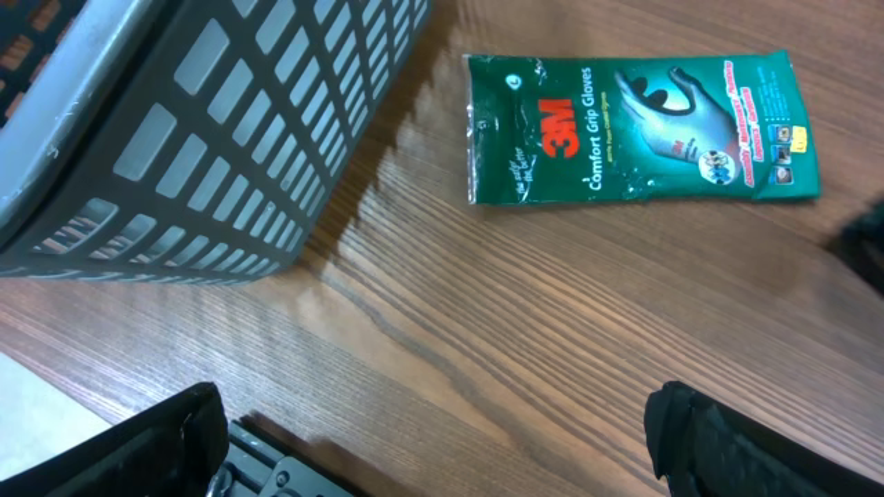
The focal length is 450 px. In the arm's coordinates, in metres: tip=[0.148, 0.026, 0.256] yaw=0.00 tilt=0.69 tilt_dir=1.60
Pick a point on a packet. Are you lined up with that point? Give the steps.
Packet: pixel (600, 130)
Going straight down, the gripper lands at: (450, 371)
Gap right in the picture ≈ 0.126 m
Gap up in the picture ≈ 0.199 m
Picture right, in the arm's axes = (cos(yaw), sin(yaw)) = (cos(0.00), sin(0.00)) = (1.000, 0.000)
Picture up, in the arm's axes = (-sin(yaw), cos(yaw)) = (0.000, 1.000)
Move = gap right * picture right + gap up * picture up = 0.126 * (1.000, 0.000) + 0.199 * (0.000, 1.000) = (0.126, 0.199) m
Goal = tip + move = (0.148, 0.026) + (0.126, 0.199) = (0.274, 0.225) m
Length of the move = sqrt(0.126^2 + 0.199^2) = 0.236 m
Lined up (within 0.02 m)? 0.236 >= 0.02, so no
